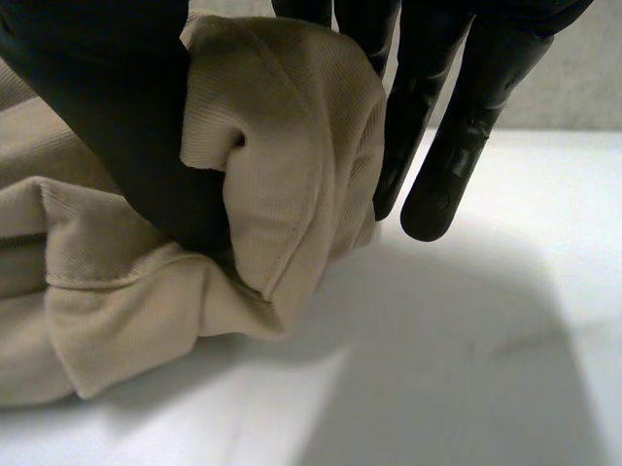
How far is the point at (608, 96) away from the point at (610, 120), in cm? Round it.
3 cm.
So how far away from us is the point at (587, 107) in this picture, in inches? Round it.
20 in.
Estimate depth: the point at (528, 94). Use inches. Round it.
20 in.
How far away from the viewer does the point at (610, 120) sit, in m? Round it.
0.49 m.
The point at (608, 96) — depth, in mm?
486 mm.
